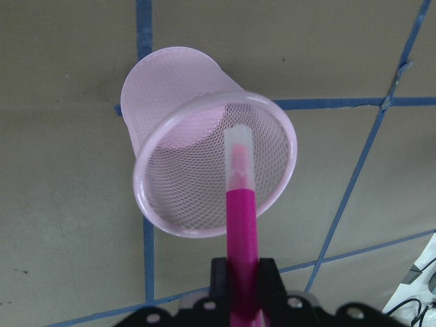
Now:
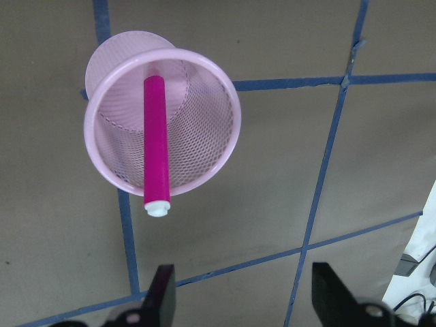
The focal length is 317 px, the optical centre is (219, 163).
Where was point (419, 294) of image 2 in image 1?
[415, 299]
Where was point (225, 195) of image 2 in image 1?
hidden
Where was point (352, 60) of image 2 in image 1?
[396, 82]
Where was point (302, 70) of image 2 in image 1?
[344, 90]
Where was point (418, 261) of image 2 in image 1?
[420, 270]
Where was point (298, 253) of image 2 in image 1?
[312, 266]
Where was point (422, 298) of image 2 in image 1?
[417, 302]
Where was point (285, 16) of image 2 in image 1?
[336, 34]
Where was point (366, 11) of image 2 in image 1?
[418, 32]
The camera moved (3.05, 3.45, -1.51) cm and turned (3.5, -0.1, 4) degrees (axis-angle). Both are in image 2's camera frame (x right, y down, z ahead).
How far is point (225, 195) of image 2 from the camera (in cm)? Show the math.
In image 1: hidden, so can't triangulate
Depth by eye ≈ 35.4 cm
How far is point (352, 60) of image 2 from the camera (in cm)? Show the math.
In image 1: (396, 82)
Lens distortion: small
Without the rotation = (396, 82) rotated by (-3.5, 0.1, -4) degrees = (389, 90)
Disparity in x = 389 - 352 = 37 px
Pixels from centre = 389 - 219 = 170 px
Depth = (focal length × move right - pixels from centre × move ahead) / disparity = (317 × 3.05 - 170 × (-1.51)) / 37 = (966.85 - (-256.7)) / 37 = 1223.55 / 37 = 33.1 cm
